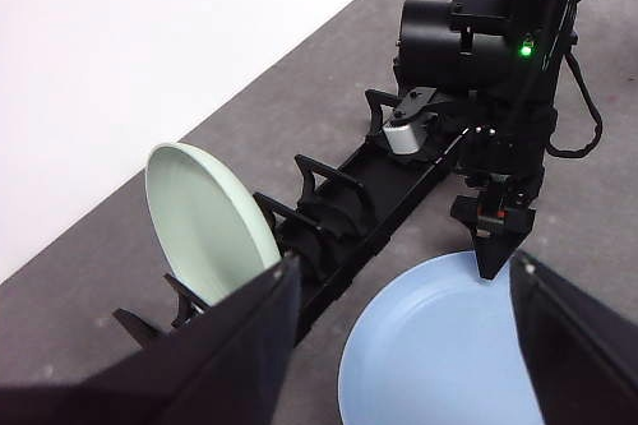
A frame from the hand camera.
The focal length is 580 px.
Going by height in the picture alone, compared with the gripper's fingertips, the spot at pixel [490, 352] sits lower.
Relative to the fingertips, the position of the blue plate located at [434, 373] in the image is lower.
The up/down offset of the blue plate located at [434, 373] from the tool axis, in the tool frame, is 25.1cm down.
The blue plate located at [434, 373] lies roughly 35.9cm from the fingertips.
